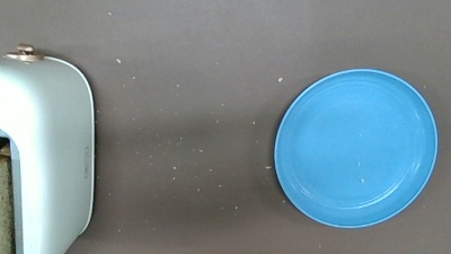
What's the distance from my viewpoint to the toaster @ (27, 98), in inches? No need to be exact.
approx. 15 in
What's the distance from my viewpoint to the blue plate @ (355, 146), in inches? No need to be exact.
approx. 21 in
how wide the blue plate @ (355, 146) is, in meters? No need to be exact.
approx. 0.20 m
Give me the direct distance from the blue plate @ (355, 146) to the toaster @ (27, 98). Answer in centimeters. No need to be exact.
approx. 38 cm
